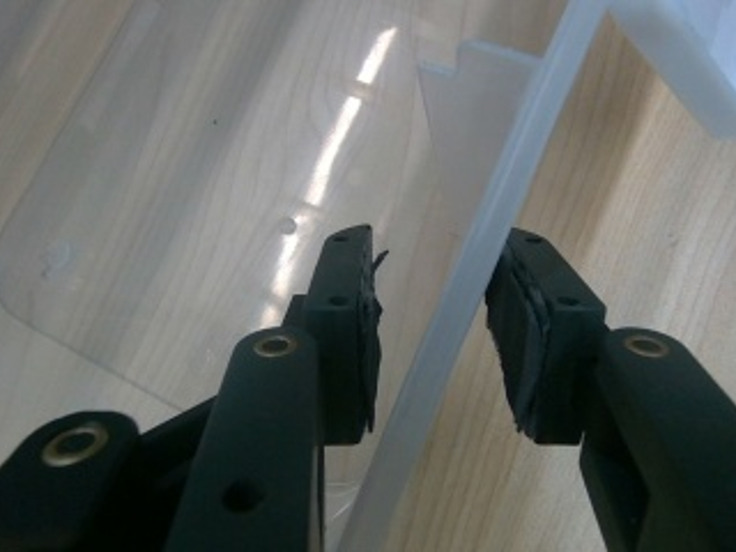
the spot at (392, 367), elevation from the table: 0 mm.
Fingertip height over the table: 52 mm.
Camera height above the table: 163 mm.
